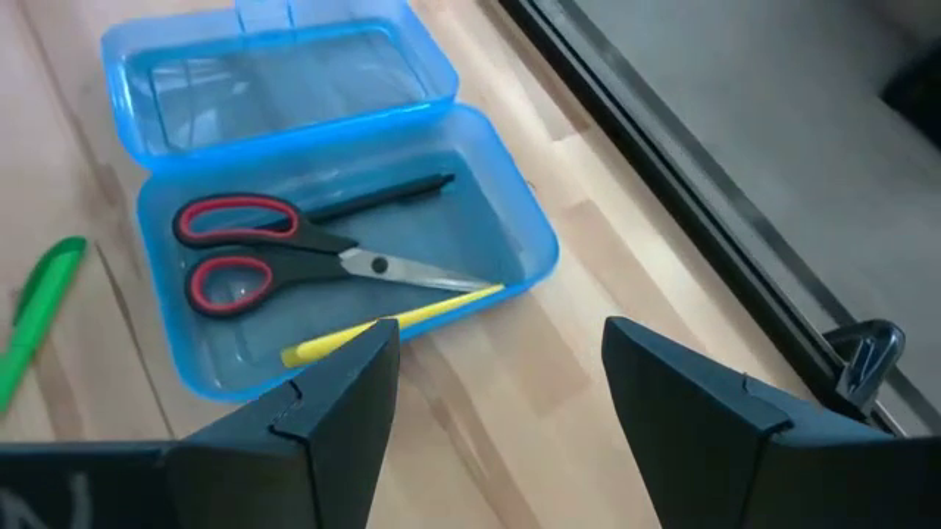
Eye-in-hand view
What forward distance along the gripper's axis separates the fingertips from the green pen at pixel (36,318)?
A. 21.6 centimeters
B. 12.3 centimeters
B

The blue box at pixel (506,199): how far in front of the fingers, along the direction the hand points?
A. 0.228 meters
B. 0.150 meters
A

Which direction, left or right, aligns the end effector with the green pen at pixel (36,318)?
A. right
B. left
B

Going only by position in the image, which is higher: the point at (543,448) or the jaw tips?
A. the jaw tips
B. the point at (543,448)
A

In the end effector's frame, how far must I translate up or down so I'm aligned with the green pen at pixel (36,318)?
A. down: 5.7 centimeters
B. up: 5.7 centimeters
A

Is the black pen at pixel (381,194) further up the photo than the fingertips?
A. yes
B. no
A

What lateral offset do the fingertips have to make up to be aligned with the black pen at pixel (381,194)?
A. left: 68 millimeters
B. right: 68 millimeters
A

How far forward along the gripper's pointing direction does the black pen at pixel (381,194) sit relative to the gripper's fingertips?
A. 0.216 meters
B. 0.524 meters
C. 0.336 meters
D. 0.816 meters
A

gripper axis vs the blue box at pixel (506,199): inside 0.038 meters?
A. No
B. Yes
B

